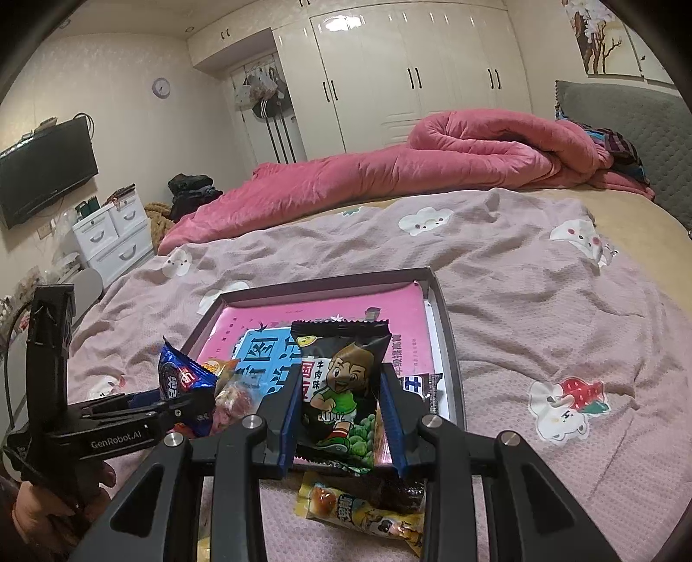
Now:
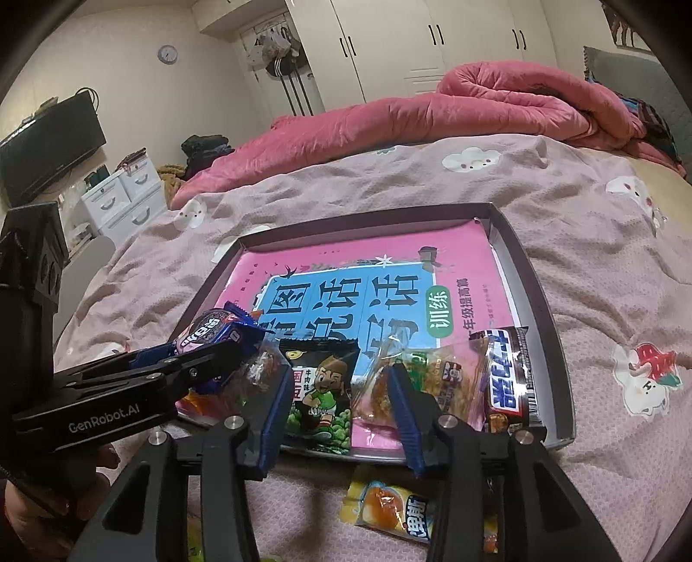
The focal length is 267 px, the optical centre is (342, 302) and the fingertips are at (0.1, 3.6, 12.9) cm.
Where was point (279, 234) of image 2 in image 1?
[254, 294]
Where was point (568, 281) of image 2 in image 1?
[488, 331]
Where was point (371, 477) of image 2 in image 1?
[315, 480]
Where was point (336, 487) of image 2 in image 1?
[292, 489]
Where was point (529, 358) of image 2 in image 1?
[436, 398]
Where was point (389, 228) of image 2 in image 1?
[343, 291]
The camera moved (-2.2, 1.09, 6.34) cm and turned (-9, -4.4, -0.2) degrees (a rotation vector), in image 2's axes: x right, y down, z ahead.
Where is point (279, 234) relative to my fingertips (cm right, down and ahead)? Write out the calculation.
Same point in image 1: (254, 294)
Lens distortion: too large to triangulate
Depth ≈ 30.3 cm
Right of the camera ≈ -7.6 cm
Down from the camera ≈ -8.0 cm
From the fingertips = (right, down, depth) - fingertips = (-7.6, -8.0, 30.3) - (0.1, 3.6, 12.9) = (-7.7, -11.6, 17.4) cm
Is that point where the fingertips would close? no
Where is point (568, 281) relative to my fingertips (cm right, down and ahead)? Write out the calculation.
Same point in image 1: (488, 331)
Lens distortion: too large to triangulate
Depth ≈ 15.4 cm
Right of the camera ≈ 17.9 cm
Down from the camera ≈ -1.7 cm
From the fingertips = (right, down, depth) - fingertips = (17.9, -1.7, 15.4) - (0.1, 3.6, 12.9) = (17.8, -5.3, 2.5) cm
Is that point where the fingertips would close? no
